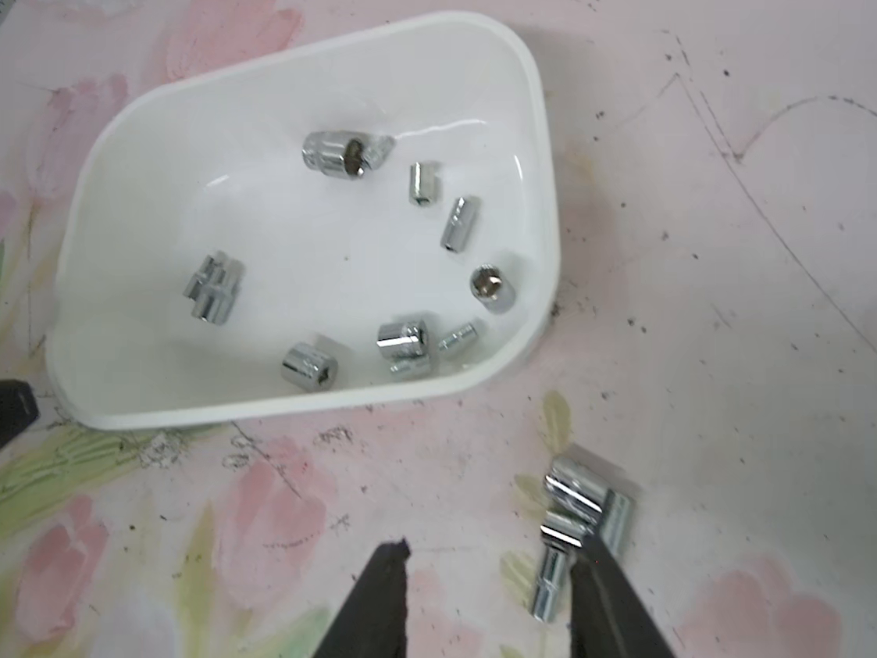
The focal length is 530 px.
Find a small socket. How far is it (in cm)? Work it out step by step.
Location: (466, 208)
Edge pixels: (451, 251), (468, 196)
Size in the image = sqrt((468 - 451)**2 + (251 - 196)**2) = 58 px
True size ~ 3.0 cm
Depth = focal length * true size / size in the image = 530 * 3.0 / 58 = 27.4 cm
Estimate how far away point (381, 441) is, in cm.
26.1
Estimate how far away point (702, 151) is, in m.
0.264
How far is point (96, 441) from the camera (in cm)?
30.2
